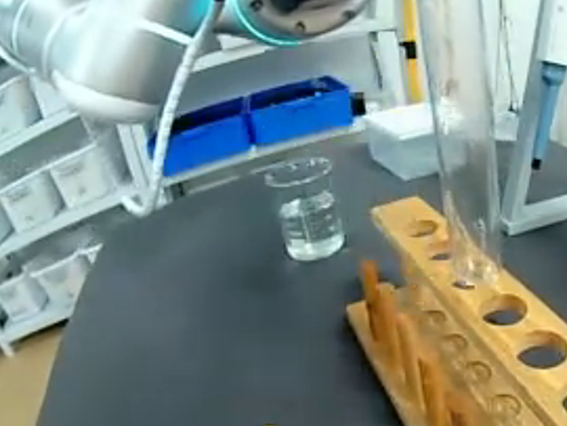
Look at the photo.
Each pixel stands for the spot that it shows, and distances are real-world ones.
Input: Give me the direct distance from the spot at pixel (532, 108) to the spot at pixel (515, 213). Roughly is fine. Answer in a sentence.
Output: My estimate is 102 mm.
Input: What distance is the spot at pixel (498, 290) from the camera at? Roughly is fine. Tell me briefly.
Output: About 181 mm.
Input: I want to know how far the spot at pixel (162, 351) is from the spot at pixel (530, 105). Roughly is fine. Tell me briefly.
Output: Approximately 376 mm.
